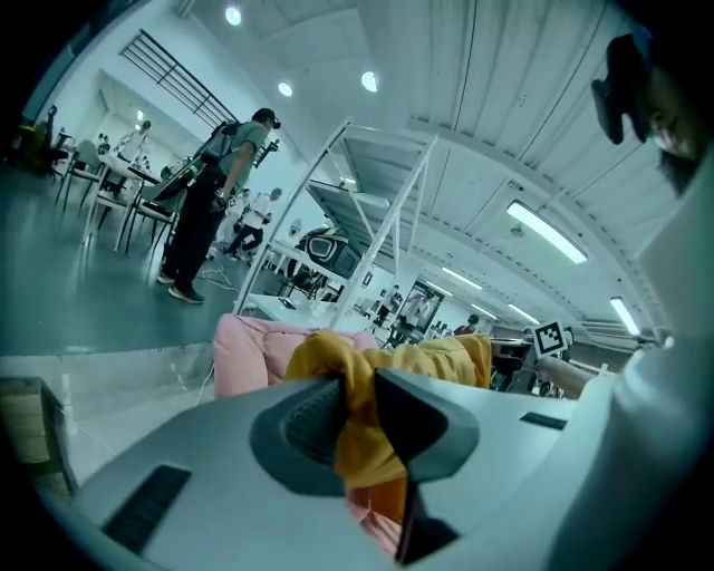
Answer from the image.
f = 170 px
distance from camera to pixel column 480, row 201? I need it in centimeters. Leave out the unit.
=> 194.0
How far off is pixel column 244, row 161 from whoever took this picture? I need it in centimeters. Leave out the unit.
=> 88.4
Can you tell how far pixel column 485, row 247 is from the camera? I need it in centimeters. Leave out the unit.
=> 279.5
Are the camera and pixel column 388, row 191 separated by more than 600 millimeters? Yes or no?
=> Yes
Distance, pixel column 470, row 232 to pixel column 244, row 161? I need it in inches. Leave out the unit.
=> 138.1
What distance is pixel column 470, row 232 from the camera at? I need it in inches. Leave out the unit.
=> 109.3
